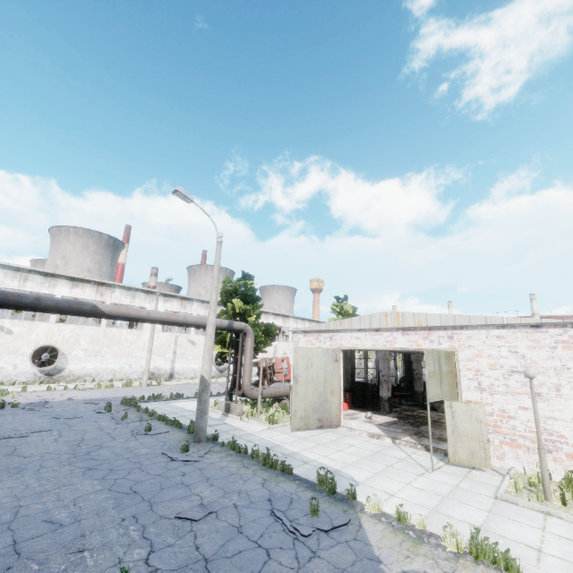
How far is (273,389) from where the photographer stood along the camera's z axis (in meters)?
18.8

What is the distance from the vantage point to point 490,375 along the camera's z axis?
1078 centimetres

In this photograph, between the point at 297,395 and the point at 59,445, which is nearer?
the point at 59,445

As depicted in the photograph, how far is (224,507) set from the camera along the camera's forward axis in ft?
22.2

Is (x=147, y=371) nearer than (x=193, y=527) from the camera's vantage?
No

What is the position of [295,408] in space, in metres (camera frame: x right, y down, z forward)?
(0.45, 5.84, 13.70)

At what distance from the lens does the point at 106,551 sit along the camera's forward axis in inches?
202

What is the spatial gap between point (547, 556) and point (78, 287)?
112ft

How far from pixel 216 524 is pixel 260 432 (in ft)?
23.9

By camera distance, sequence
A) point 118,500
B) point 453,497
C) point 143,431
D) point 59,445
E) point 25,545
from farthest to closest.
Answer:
point 143,431
point 59,445
point 453,497
point 118,500
point 25,545

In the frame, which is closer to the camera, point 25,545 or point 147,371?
point 25,545

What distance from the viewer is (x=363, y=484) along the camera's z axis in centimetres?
828

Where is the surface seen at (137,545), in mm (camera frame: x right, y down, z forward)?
(-2776, 4827, 5336)

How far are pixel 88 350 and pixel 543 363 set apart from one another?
33536mm

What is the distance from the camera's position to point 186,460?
939cm

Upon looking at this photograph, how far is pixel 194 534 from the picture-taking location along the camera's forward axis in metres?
5.74

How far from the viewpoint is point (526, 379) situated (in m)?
10.1

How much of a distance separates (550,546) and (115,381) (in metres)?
32.2

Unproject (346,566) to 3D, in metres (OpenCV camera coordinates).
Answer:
(1.05, 4.92, 5.04)

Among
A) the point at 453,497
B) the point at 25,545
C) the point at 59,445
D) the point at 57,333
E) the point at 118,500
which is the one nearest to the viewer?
the point at 25,545

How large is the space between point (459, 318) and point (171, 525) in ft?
38.0

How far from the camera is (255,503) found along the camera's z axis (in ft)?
23.0

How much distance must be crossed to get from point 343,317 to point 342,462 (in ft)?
64.4
